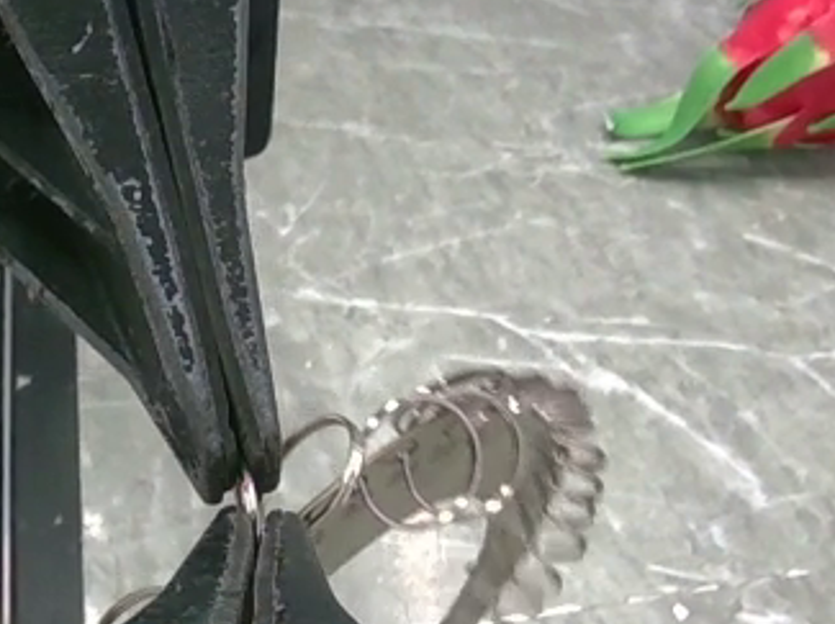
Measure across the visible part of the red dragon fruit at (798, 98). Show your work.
Real size ≈ 8.5 cm
Edge pixels: (737, 23), (834, 143)
Size in the image = √((834 - 737)² + (143 - 23)²) = 154 px
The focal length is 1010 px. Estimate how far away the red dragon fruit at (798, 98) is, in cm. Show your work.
Distance = focal length · real size / size in the image = 1010 · 8.5 / 154 = 55.7 cm
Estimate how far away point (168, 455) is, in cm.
48.8
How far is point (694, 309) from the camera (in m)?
0.521
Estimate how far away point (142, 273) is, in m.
0.138
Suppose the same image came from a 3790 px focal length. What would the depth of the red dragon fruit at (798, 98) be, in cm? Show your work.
Distance = focal length · real size / size in the image = 3790 · 8.5 / 154 = 209.2 cm
